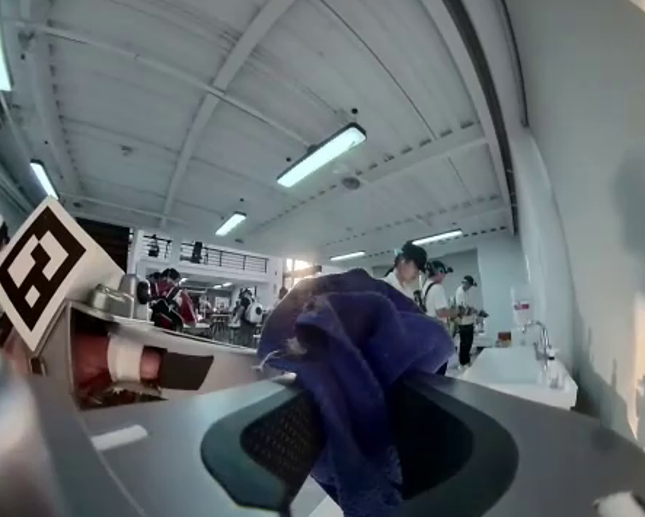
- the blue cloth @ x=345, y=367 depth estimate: 8.9cm
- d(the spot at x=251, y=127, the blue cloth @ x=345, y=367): 235.2cm
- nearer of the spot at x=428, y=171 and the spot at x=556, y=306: The spot at x=556, y=306
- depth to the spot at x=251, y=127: 193.0cm
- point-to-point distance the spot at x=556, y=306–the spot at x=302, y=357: 166.0cm
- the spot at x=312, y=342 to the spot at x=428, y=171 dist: 279.6cm
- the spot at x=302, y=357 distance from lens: 9.4cm
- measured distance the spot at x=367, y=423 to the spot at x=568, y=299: 163.7cm
